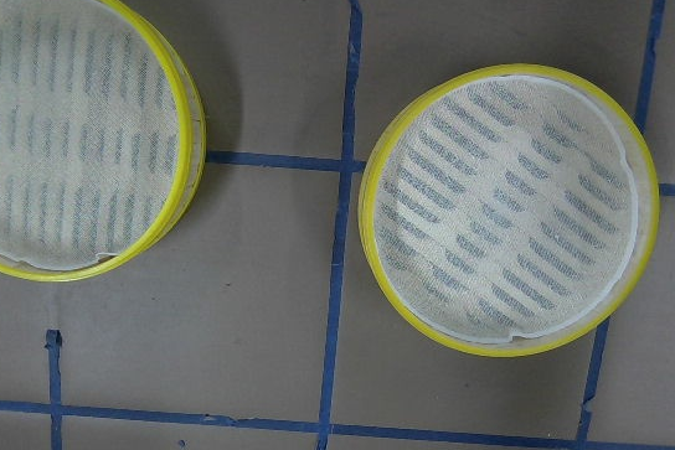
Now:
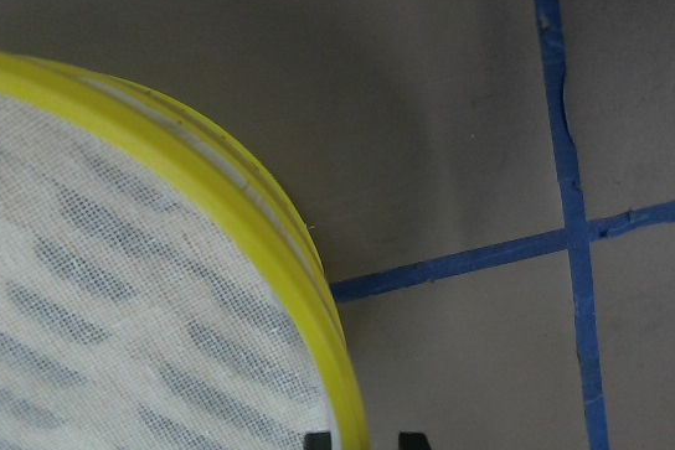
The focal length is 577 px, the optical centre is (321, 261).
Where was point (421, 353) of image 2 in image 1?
[247, 205]
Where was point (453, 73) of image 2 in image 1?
[299, 59]
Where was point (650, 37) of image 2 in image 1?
[403, 72]
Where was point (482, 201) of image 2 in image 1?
[299, 130]
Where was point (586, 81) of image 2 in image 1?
[366, 84]
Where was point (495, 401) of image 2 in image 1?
[282, 245]
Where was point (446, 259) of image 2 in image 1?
[273, 156]
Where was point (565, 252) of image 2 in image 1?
[336, 172]
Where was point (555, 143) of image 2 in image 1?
[343, 111]
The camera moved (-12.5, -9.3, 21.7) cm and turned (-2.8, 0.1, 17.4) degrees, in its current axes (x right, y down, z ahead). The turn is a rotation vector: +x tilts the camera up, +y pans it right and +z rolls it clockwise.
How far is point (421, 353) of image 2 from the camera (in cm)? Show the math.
Same point in image 1: (247, 205)
Lens distortion: small
Corrected for the turn = (247, 205) rotated by (2.8, -0.1, -17.4) degrees = (228, 202)
Parallax in x = 228 - 421 = -193 px
Pixels from centre = 228 - 321 = -93 px
Depth = (focal length * move right - pixels from centre * move ahead) / parallax = (577 * (-12.5) - (-93) * 21.7) / (-193) = (-7212.5 - (-2018.1)) / (-193) = -5194.4 / (-193) = 26.9 cm
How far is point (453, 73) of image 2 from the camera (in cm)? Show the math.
Same point in image 1: (299, 59)
Lens distortion: small
Corrected for the turn = (299, 59) rotated by (2.8, -0.1, -17.4) degrees = (233, 44)
Parallax in x = 233 - 453 = -220 px
Pixels from centre = 233 - 321 = -88 px
Depth = (focal length * move right - pixels from centre * move ahead) / parallax = (577 * (-12.5) - (-88) * 21.7) / (-220) = (-7212.5 - (-1909.6)) / (-220) = -5302.9 / (-220) = 24.1 cm
